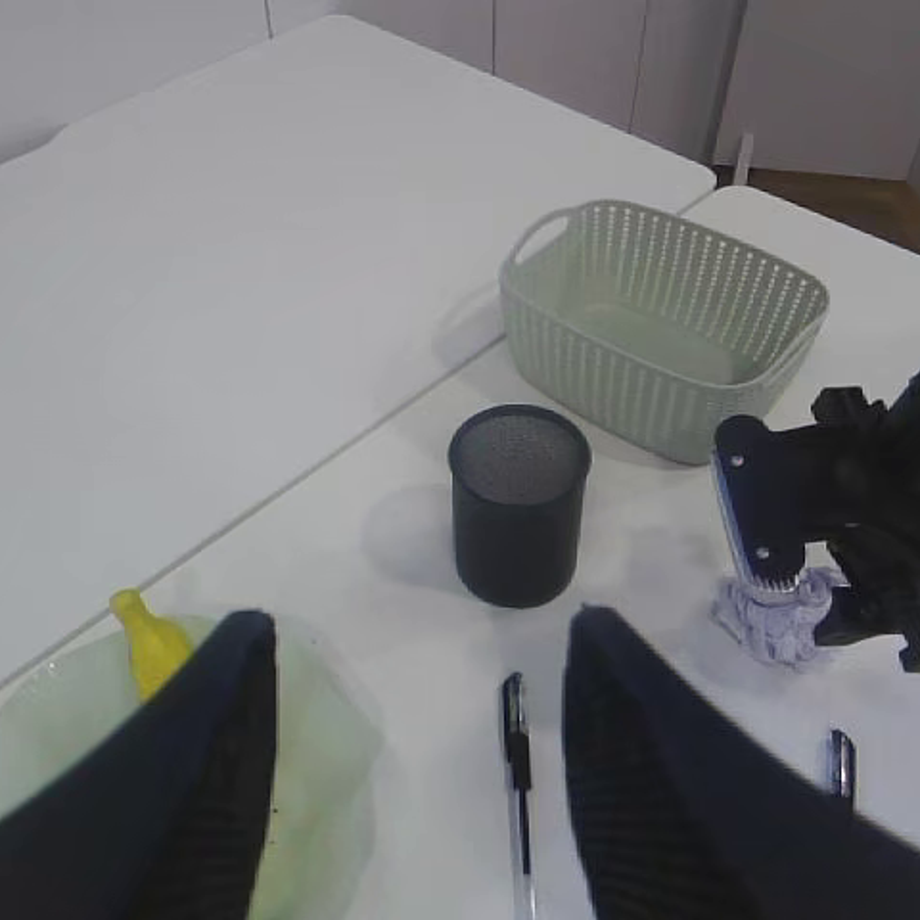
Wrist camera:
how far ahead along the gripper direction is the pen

0.316 metres

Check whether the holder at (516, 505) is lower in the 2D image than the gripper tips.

no

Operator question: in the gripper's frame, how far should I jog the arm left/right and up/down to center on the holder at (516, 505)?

0.059 metres right; 0.155 metres down

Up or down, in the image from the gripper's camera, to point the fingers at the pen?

down

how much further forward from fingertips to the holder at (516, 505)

0.372 metres

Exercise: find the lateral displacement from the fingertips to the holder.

0.059 metres right

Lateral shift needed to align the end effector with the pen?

0.058 metres right

